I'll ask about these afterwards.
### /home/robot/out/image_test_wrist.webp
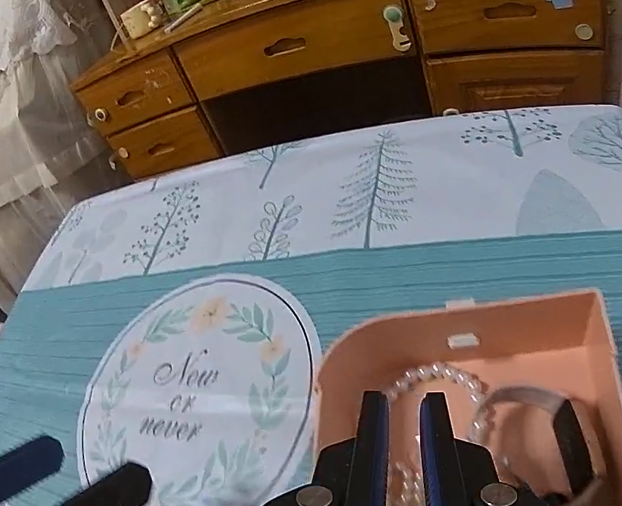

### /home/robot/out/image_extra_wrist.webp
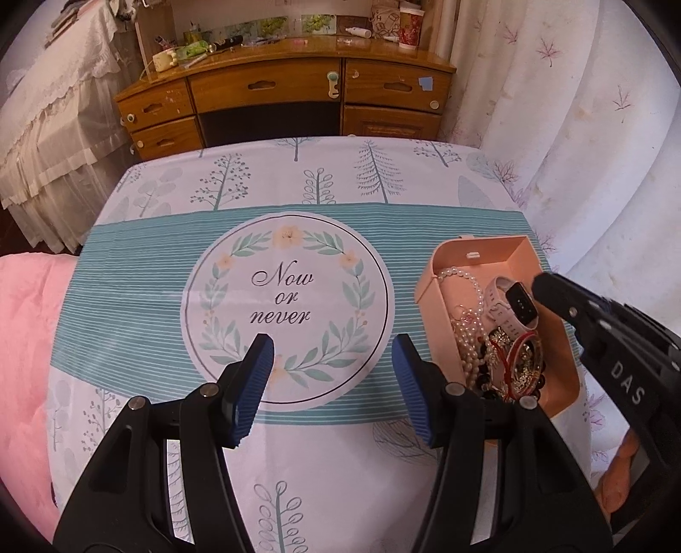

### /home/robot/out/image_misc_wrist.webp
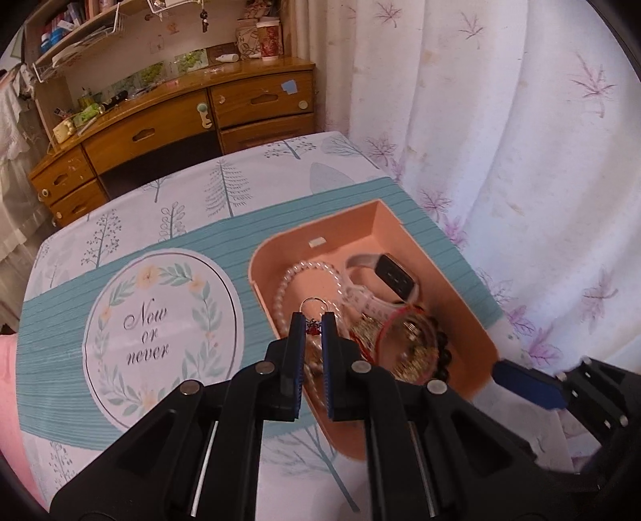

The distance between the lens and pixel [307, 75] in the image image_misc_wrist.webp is 0.656 m.
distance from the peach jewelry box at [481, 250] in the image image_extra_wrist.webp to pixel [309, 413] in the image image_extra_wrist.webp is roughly 0.217 m
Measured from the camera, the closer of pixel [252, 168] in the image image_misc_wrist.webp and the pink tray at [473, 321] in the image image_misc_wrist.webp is the pink tray at [473, 321] in the image image_misc_wrist.webp.
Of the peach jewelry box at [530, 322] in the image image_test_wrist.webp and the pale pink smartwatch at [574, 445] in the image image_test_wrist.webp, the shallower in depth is the pale pink smartwatch.
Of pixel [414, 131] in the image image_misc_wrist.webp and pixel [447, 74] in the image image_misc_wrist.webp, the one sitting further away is pixel [414, 131] in the image image_misc_wrist.webp.
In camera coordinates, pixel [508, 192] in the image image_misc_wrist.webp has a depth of 0.236 m.
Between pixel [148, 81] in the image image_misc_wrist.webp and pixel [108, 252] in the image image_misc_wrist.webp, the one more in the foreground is pixel [108, 252] in the image image_misc_wrist.webp.
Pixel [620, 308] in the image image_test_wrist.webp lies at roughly 0.212 m from the camera.
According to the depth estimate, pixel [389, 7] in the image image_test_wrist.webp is 0.719 m from the camera.
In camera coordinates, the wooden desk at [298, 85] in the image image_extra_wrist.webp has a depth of 0.655 m.
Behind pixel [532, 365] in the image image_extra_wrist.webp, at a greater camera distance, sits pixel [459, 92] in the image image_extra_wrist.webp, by 0.424 m.
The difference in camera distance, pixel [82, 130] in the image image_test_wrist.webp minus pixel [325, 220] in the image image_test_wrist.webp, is 0.808 m.
